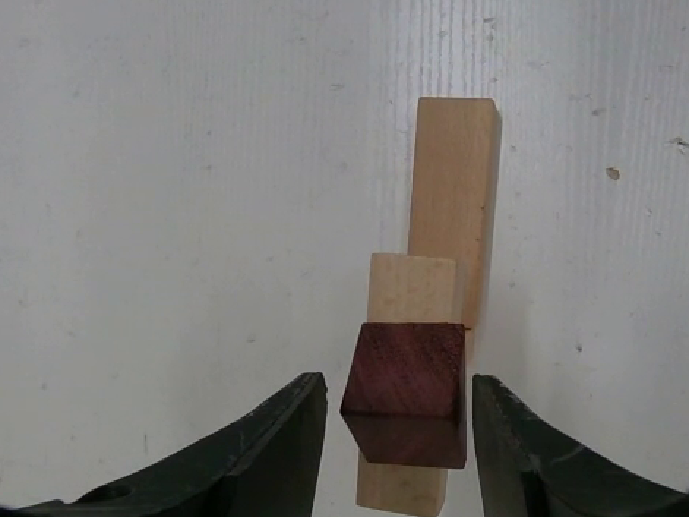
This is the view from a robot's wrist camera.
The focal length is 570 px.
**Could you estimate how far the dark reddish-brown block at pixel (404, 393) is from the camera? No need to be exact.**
Close to 14 cm.

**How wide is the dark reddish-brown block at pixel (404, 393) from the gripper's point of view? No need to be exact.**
I'd put it at 3 cm.

